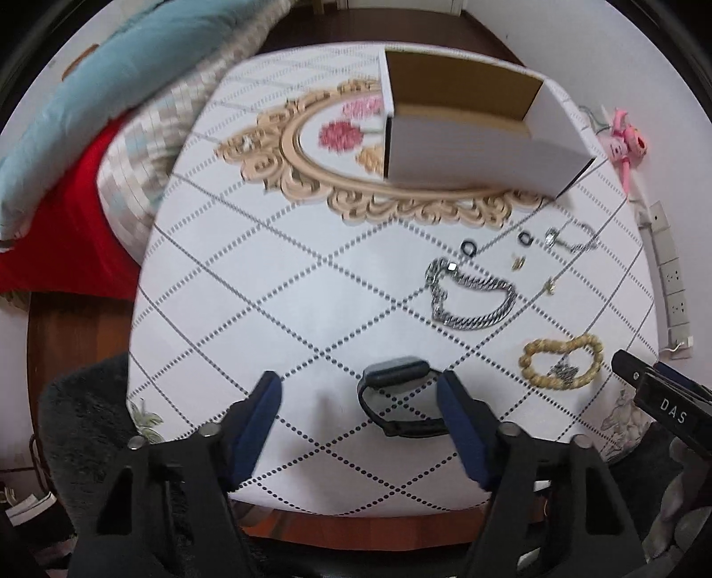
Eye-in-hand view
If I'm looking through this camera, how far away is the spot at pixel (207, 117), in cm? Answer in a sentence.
The spot at pixel (207, 117) is at a depth of 25.1 cm.
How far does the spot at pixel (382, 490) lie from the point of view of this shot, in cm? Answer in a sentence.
The camera is separated from the spot at pixel (382, 490) by 16.3 cm.
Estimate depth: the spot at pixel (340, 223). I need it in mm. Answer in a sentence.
Looking through the camera, the spot at pixel (340, 223) is about 207 mm away.
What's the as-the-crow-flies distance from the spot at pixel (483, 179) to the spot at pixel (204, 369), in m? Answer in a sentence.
distance from the spot at pixel (483, 179) to the spot at pixel (204, 369) is roughly 0.281 m
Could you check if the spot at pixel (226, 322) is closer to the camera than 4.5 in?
No
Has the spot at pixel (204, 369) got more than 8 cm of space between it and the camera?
Yes
